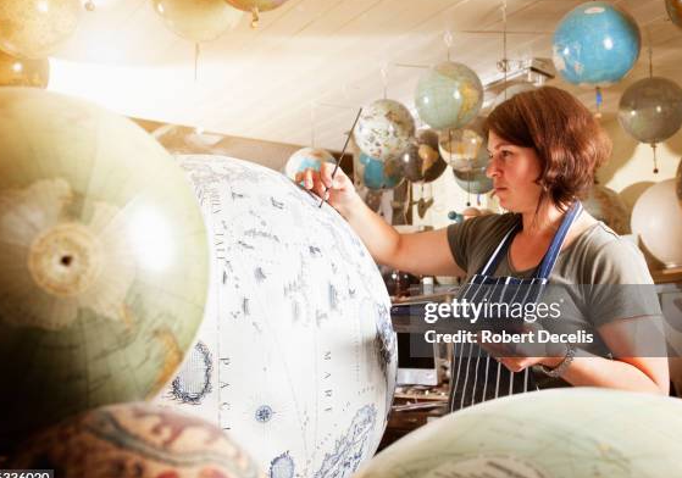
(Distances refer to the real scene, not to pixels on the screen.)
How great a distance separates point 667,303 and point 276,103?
3.15 m

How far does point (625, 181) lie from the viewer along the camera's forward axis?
205 inches

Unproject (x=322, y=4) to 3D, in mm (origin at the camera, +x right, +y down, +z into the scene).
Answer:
(-98, -1255, 3807)

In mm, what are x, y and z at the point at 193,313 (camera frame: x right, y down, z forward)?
(-117, 60, 569)

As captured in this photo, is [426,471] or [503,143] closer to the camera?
[426,471]

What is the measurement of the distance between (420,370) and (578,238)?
3.04 metres

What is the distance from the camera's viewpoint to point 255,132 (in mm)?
6362

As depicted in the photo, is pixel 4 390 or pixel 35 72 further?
pixel 35 72

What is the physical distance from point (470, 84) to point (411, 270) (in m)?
2.12

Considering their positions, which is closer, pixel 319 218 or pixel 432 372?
pixel 319 218

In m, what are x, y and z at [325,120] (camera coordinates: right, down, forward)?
(-0.13, -1.01, 6.06)

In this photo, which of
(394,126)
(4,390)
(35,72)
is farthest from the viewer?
(394,126)

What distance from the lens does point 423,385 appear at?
187 inches

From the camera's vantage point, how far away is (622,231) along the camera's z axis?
4331 mm

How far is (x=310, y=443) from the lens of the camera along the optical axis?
823 millimetres

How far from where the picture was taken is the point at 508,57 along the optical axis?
4.53 meters

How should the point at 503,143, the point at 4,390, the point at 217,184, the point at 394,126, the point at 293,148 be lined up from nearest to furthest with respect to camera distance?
the point at 4,390 → the point at 217,184 → the point at 503,143 → the point at 394,126 → the point at 293,148

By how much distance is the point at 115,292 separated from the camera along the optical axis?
0.51 metres

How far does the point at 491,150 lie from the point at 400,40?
2.96m

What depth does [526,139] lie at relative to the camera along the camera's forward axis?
58.0 inches

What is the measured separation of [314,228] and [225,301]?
18cm

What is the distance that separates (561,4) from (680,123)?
2.87 feet

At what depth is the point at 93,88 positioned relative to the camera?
5.04 metres
